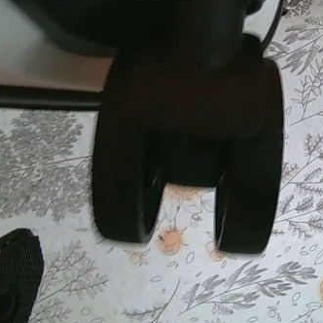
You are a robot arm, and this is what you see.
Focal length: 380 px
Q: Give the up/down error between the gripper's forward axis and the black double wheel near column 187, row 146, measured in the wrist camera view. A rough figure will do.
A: Move 2 centimetres up.
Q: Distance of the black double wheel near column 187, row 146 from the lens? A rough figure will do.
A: About 10 centimetres.
